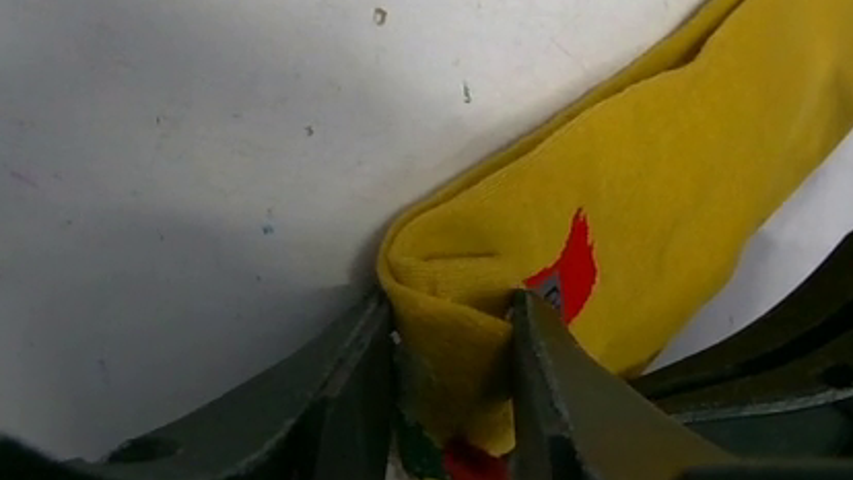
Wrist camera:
In the approach direction, what's the distance between the fingertips and the yellow sock?
[1] 144 millimetres [2] 72 millimetres [3] 18 millimetres [4] 36 millimetres
4
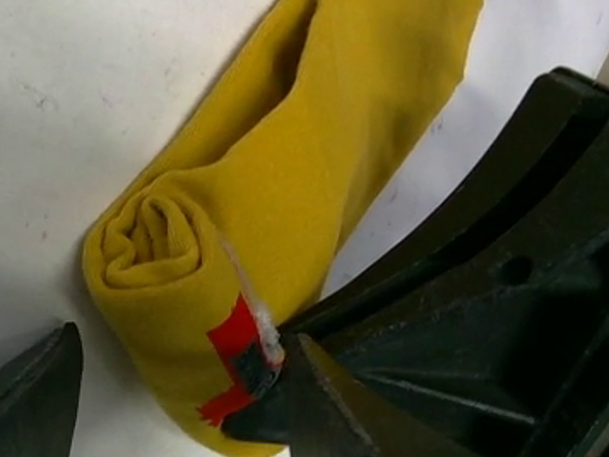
In the approach direction, what's the distance between the fingertips and the yellow sock?
[1] 32 millimetres [2] 65 millimetres
1
